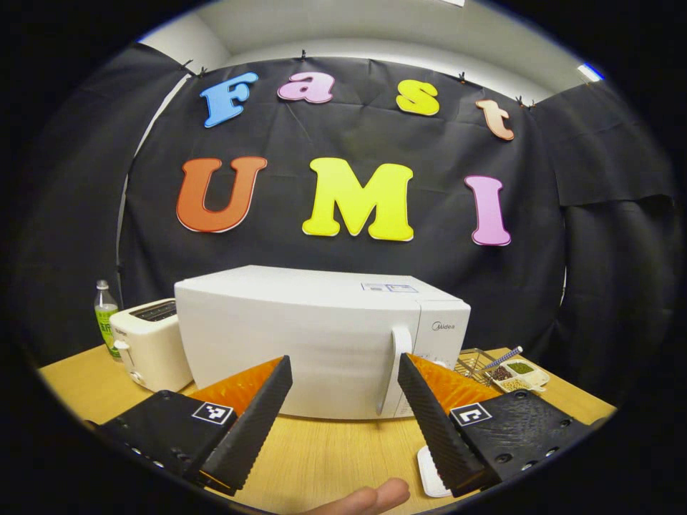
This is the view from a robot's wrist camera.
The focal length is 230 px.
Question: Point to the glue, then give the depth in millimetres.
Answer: no glue visible

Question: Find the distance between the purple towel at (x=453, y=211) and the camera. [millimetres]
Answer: can't see any purple towel

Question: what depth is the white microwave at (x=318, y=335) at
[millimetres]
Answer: 242

